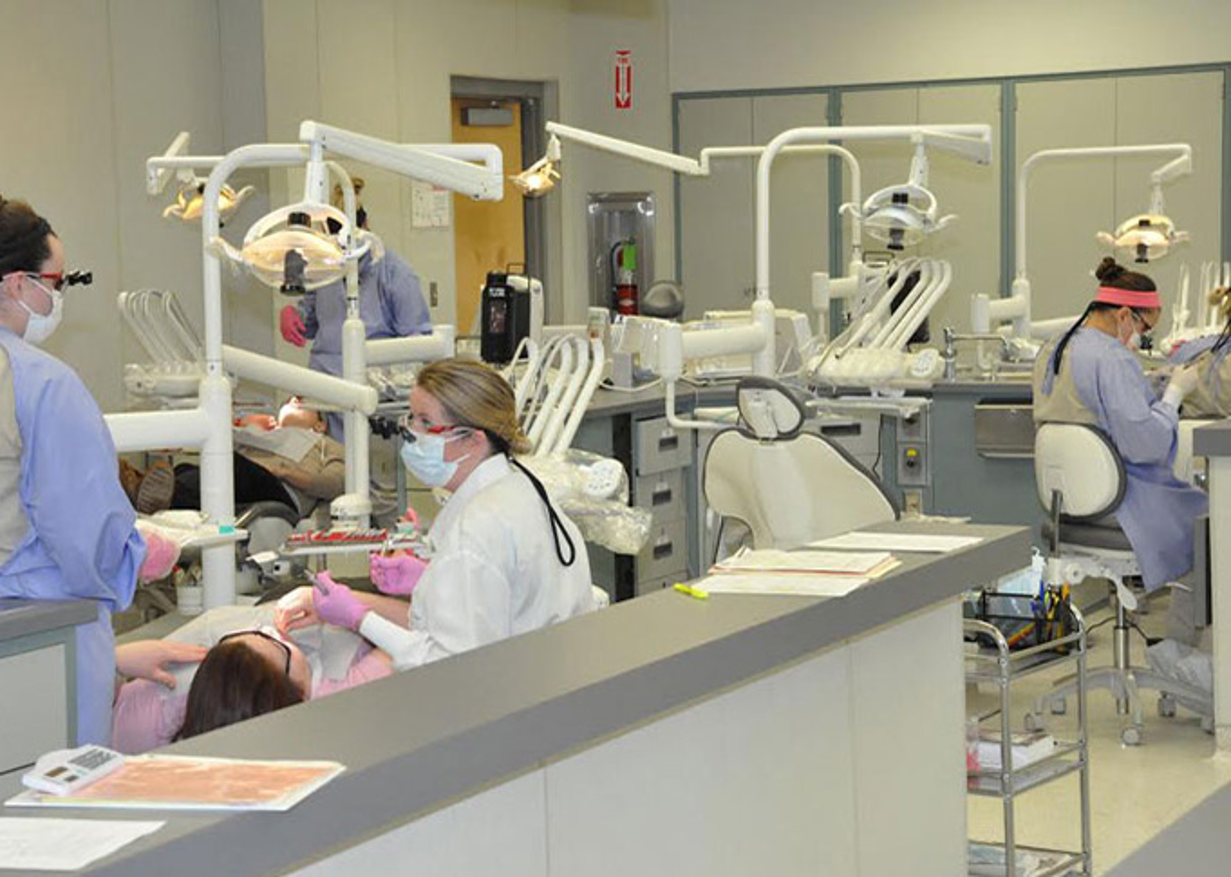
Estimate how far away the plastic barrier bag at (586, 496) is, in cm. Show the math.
Opposite edges: (554, 453), (638, 554)
Physical size: about 33.3 cm
Size in pixels = sqrt((638 - 554)^2 + (554 - 453)^2) = 131 px
Focal length: about 1860 px
Depth = focal length * physical size / size in pixels = 1860 * 33.3 / 131 = 472.8 cm
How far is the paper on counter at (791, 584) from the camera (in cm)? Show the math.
Opposite edges: (698, 582), (861, 586)
Physical size: about 27.0 cm
Size in pixels = sqrt((861 - 698)^2 + (586 - 582)^2) = 163 px
Depth = focal length * physical size / size in pixels = 1860 * 27.0 / 163 = 308.1 cm
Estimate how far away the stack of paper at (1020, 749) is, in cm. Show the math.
Opposite edges: (975, 751), (1056, 751)
Physical size: about 17.5 cm
Size in pixels = 1056 - 975 = 81 px
Depth = focal length * physical size / size in pixels = 1860 * 17.5 / 81 = 401.9 cm
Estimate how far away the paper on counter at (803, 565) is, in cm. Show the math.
Opposite edges: (723, 559), (896, 565)
Physical size: about 30.2 cm
Size in pixels = sqrt((896 - 723)^2 + (565 - 559)^2) = 173 px
Depth = focal length * physical size / size in pixels = 1860 * 30.2 / 173 = 324.7 cm
